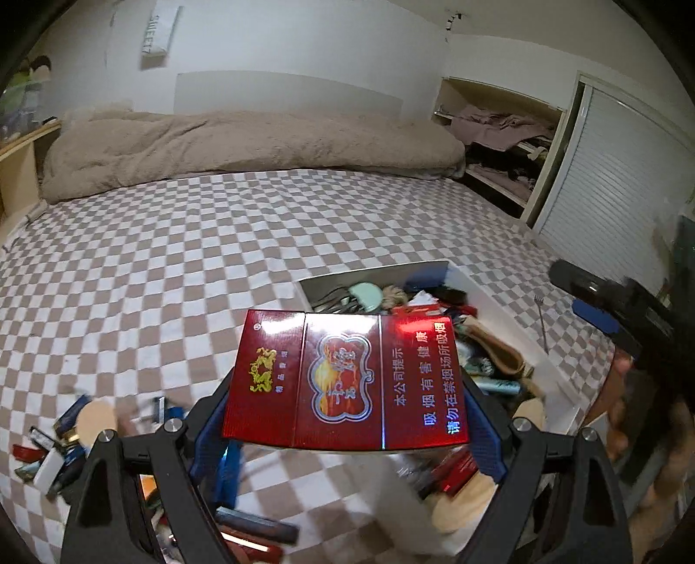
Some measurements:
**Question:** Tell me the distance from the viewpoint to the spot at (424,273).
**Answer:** ~15.7 inches

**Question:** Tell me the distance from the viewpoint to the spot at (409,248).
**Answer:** ~24.7 inches

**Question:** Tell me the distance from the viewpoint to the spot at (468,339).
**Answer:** ~12.0 inches

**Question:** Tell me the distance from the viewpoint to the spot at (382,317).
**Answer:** ~4.1 inches

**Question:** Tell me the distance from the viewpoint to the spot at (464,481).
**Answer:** ~6.7 inches

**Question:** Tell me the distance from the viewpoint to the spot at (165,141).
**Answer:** ~26.3 inches

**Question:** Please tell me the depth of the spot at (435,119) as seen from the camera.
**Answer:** ~50.9 inches

